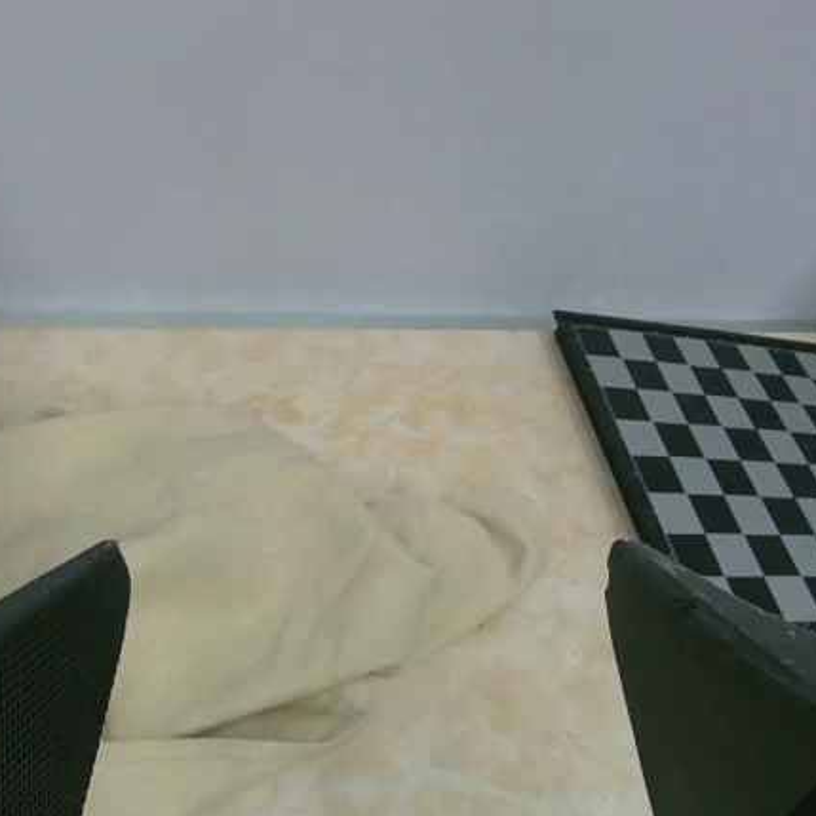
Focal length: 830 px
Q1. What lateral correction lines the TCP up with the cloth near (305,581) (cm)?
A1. The left/right displacement of the cloth near (305,581) relative to the tool tip is 3.6 centimetres to the left.

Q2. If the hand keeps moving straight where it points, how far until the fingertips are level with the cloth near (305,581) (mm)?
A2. Measured along the approach axis, the fingertips are short of the cloth near (305,581) by 167 millimetres.

